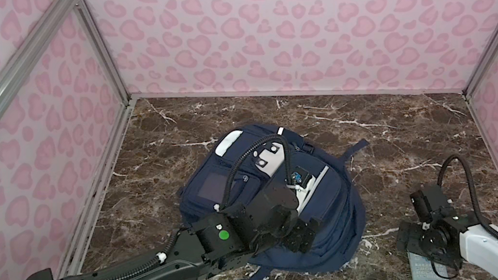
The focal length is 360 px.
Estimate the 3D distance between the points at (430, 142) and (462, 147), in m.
0.09
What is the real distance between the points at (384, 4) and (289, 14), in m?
0.27
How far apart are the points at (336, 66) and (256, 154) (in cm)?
44.4
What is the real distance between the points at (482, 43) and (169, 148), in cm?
101.8
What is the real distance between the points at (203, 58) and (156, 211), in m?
0.49
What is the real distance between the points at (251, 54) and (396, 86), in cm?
51.6
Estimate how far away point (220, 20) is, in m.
1.06
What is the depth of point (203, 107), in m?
1.20
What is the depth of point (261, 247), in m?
0.58
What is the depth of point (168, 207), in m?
0.97
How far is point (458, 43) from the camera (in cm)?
112.8
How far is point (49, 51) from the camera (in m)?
0.90
